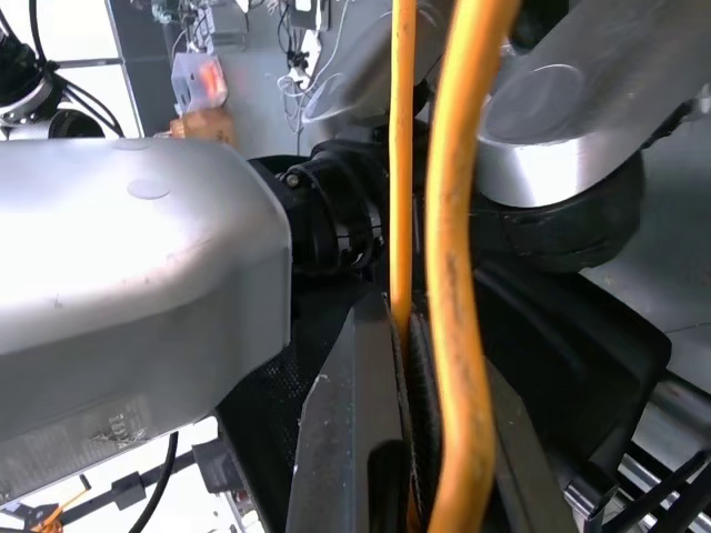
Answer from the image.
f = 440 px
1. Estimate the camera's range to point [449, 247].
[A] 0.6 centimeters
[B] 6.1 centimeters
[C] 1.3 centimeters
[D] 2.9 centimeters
B
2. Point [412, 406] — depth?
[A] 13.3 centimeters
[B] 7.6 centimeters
B
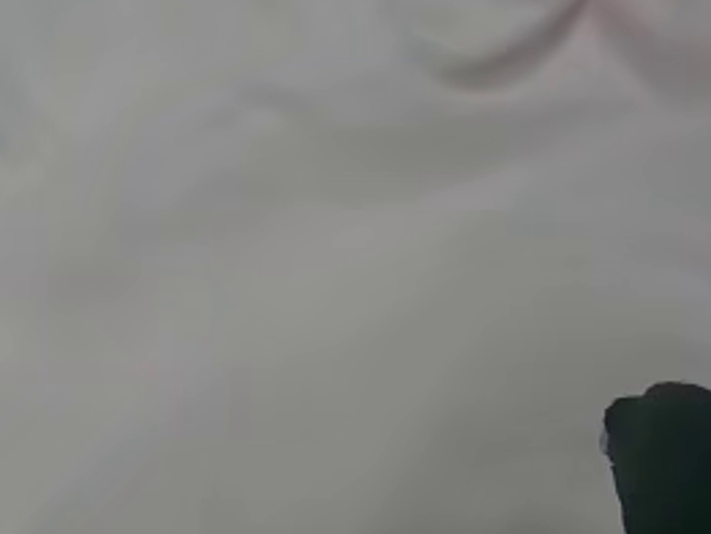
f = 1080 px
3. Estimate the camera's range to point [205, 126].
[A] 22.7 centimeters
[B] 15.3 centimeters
A
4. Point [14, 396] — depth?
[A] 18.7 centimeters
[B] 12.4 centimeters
A
